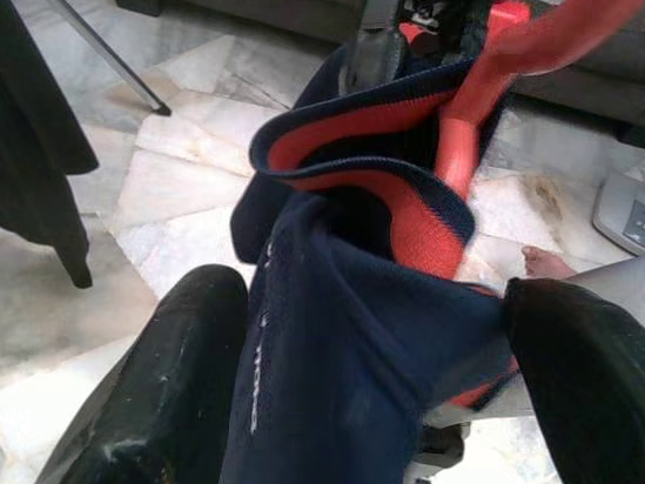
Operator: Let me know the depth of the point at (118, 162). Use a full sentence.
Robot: The photo places the point at (118, 162) at a depth of 102.4 cm.
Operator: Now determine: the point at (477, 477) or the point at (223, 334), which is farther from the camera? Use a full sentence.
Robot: Comparing the point at (477, 477) with the point at (223, 334), the object at greater depth is the point at (477, 477).
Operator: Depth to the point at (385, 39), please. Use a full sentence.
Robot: The point at (385, 39) is at a depth of 12.6 cm.
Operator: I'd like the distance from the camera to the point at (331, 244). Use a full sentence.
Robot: Along the camera's viewing axis, the point at (331, 244) is 10.3 cm out.
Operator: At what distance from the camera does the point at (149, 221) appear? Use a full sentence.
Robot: Looking through the camera, the point at (149, 221) is about 95.9 cm away.
